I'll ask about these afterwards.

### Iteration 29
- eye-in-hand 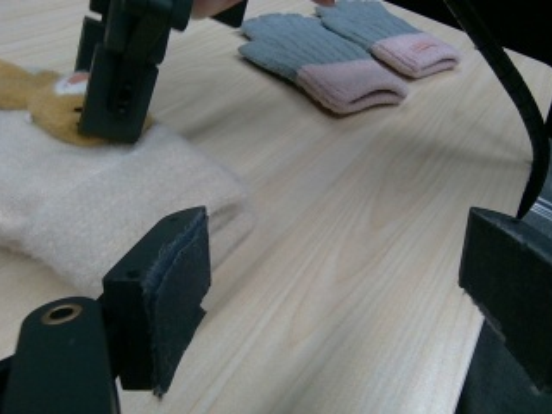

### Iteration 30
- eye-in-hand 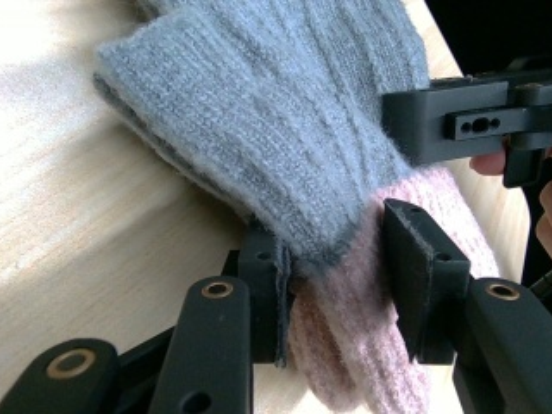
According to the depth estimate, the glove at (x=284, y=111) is 0.089 m from the camera.
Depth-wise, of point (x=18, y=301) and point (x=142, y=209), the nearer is point (x=18, y=301).
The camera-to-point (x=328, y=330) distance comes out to 0.089 m.
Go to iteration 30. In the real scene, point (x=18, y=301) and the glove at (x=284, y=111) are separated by 0.071 m, point to point.
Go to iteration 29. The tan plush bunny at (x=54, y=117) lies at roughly 0.174 m from the camera.
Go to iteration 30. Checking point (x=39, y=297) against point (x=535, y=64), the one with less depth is point (x=39, y=297).
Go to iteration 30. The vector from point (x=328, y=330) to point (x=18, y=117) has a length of 0.090 m.
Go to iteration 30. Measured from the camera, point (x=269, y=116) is 0.087 m away.
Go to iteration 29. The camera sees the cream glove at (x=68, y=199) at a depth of 0.166 m.
